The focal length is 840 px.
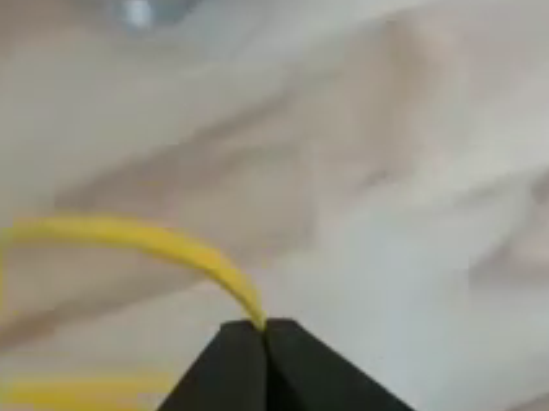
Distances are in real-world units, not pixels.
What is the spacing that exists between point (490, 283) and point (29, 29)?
0.126 m

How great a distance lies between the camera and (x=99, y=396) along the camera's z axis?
192mm

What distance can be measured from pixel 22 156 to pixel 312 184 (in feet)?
0.191

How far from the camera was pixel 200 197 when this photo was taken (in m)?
0.165

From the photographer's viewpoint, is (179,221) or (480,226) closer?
(179,221)

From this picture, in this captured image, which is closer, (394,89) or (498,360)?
(394,89)

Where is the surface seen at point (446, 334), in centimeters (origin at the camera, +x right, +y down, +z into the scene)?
(4.2, 3.2, 21.4)

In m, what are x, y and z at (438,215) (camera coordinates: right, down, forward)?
(0.035, 0.002, 0.187)

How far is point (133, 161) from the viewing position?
155 millimetres

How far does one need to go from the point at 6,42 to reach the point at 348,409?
3.42 inches

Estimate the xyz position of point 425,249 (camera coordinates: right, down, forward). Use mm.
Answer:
(33, 10, 193)

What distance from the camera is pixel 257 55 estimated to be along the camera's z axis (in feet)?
0.488

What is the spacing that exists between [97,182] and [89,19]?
0.033 meters

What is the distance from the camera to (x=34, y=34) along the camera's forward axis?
134mm

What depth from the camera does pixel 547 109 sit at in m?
0.177

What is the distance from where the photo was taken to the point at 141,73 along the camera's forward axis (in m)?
0.144

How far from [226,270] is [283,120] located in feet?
0.124

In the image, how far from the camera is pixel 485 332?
0.218 metres

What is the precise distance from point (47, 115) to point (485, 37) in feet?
0.270

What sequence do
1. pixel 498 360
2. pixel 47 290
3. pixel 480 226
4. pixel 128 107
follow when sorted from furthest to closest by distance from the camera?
pixel 498 360, pixel 480 226, pixel 47 290, pixel 128 107

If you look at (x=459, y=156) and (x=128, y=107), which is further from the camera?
(x=459, y=156)

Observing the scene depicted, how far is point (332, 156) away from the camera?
168 millimetres

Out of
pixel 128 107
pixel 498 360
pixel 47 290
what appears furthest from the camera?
pixel 498 360
